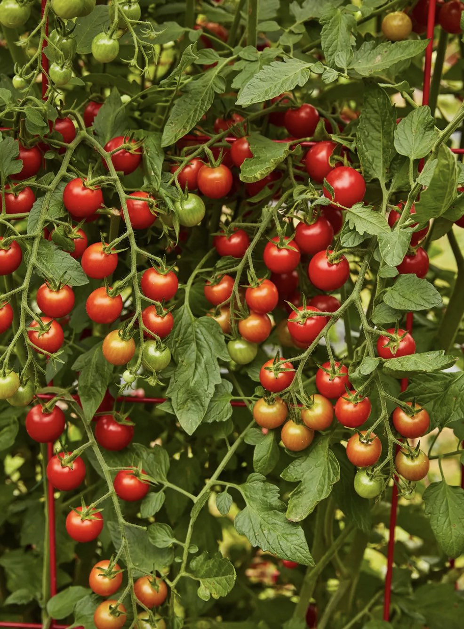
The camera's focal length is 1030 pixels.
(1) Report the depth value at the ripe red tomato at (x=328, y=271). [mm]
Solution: 682 millimeters
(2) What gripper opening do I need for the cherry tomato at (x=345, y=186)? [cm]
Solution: 2.8 centimeters
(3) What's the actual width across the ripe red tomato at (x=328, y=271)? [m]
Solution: 0.027 meters
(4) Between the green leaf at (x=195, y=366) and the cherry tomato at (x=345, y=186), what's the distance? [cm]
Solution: 15.9 centimeters
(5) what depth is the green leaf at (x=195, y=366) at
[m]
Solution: 0.711 meters
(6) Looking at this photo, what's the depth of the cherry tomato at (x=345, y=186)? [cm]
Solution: 68.1 centimeters
